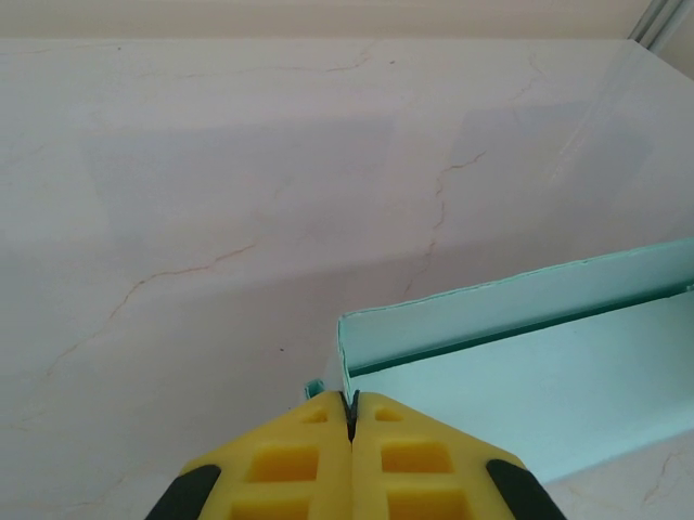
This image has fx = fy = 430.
Determine the distance from point (214, 393) to point (318, 259).
A: 0.068 meters B: 0.158 meters C: 0.104 meters
C: 0.104 meters

Please determine how far apart point (293, 54) and point (249, 53) are.
A: 0.044 meters B: 0.090 meters C: 0.184 meters
A: 0.044 meters

How far off is point (318, 259) from whoever took this picture?
A: 0.125 meters B: 0.274 meters
B: 0.274 meters

How far does point (585, 428) lie from the point of view of this shot?
A: 0.115 meters B: 0.067 meters
A: 0.115 meters

